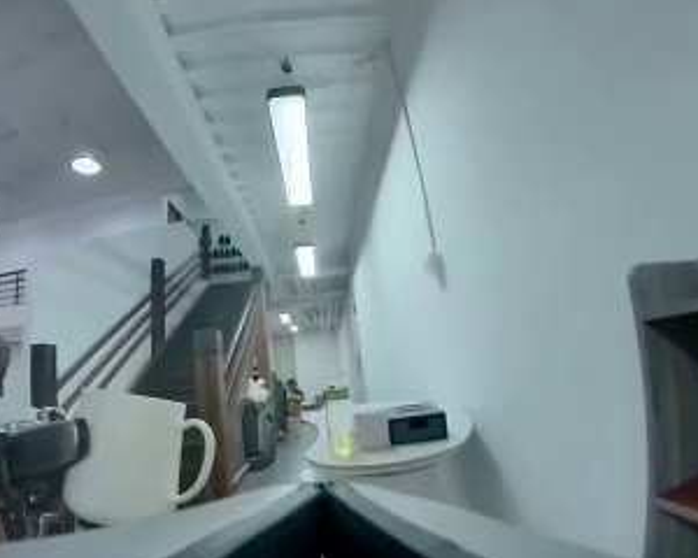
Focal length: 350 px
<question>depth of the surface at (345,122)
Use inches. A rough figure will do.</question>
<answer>91 in.</answer>
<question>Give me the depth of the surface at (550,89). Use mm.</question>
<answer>629 mm.</answer>
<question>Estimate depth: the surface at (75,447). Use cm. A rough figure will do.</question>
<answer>17 cm.</answer>
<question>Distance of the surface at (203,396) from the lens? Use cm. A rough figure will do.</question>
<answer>201 cm.</answer>
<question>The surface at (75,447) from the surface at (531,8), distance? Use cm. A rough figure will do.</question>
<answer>99 cm.</answer>
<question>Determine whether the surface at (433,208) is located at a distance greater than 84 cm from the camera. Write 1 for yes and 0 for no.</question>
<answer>1</answer>
